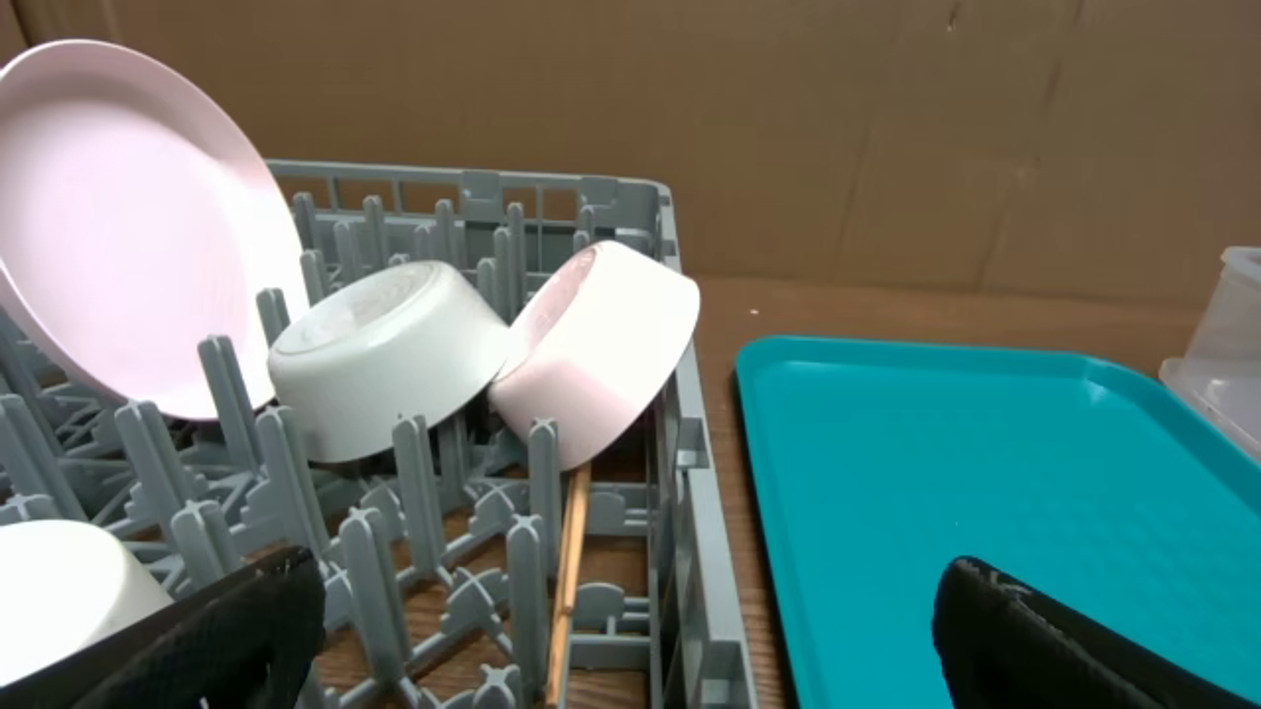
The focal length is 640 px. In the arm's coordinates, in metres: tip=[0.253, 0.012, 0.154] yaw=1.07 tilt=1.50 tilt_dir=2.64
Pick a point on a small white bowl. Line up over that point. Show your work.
Small white bowl: at (599, 345)
Where the gripper would land: below the picture
Error right in the picture: about -0.008 m
Error up in the picture: about 0.165 m
Picture right, in the arm's axes = (cos(yaw), sin(yaw)) = (cos(1.07), sin(1.07)) = (0.480, 0.877)
Picture up, in the arm's axes = (-sin(yaw), cos(yaw)) = (-0.877, 0.480)
Move = error right * picture right + error up * picture up = -0.008 * (0.480, 0.877) + 0.165 * (-0.877, 0.480) = (-0.149, 0.072) m
Goal = tip + move = (0.253, 0.012) + (-0.149, 0.072) = (0.104, 0.084) m
Length of the move = sqrt((-0.149)^2 + 0.072^2) = 0.165 m
Already lined up (within 0.02 m)? 0.165 >= 0.02, so no
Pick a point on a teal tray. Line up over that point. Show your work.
Teal tray: at (986, 453)
Where the gripper would land: below the picture
Error right in the picture: about 0.229 m
Error up in the picture: about 0.243 m
Picture right, in the arm's axes = (cos(yaw), sin(yaw)) = (cos(1.07), sin(1.07)) = (0.480, 0.877)
Picture up, in the arm's axes = (-sin(yaw), cos(yaw)) = (-0.877, 0.480)
Move = error right * picture right + error up * picture up = 0.229 * (0.480, 0.877) + 0.243 * (-0.877, 0.480) = (-0.103, 0.317) m
Goal = tip + move = (0.253, 0.012) + (-0.103, 0.317) = (0.150, 0.329) m
Length of the move = sqrt((-0.103)^2 + 0.317^2) = 0.333 m
Already lined up (within 0.02 m)? 0.333 >= 0.02, so no
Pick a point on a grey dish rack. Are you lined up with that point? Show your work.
Grey dish rack: at (678, 463)
Where the gripper would land: below the picture
Error right in the picture: about 0.023 m
Error up in the picture: about 0.115 m
Picture right, in the arm's axes = (cos(yaw), sin(yaw)) = (cos(1.07), sin(1.07)) = (0.480, 0.877)
Picture up, in the arm's axes = (-sin(yaw), cos(yaw)) = (-0.877, 0.480)
Move = error right * picture right + error up * picture up = 0.023 * (0.480, 0.877) + 0.115 * (-0.877, 0.480) = (-0.090, 0.075) m
Goal = tip + move = (0.253, 0.012) + (-0.090, 0.075) = (0.163, 0.087) m
Length of the move = sqrt((-0.090)^2 + 0.075^2) = 0.117 m
Lined up (within 0.02 m)? 0.117 >= 0.02, so no
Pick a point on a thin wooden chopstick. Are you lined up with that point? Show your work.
Thin wooden chopstick: at (566, 572)
Where the gripper would land: below the picture
Error right in the picture: about -0.017 m
Error up in the picture: about 0.114 m
Picture right, in the arm's axes = (cos(yaw), sin(yaw)) = (cos(1.07), sin(1.07)) = (0.480, 0.877)
Picture up, in the arm's axes = (-sin(yaw), cos(yaw)) = (-0.877, 0.480)
Move = error right * picture right + error up * picture up = -0.017 * (0.480, 0.877) + 0.114 * (-0.877, 0.480) = (-0.108, 0.040) m
Goal = tip + move = (0.253, 0.012) + (-0.108, 0.040) = (0.145, 0.052) m
Length of the move = sqrt((-0.108)^2 + 0.040^2) = 0.115 m
Lined up (within 0.02 m)? 0.115 >= 0.02, so no
